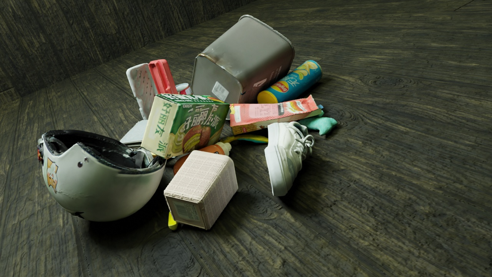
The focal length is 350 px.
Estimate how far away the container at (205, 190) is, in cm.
63.5
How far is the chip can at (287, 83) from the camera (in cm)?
97.4
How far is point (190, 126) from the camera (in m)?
0.74
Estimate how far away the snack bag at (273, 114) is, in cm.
83.6
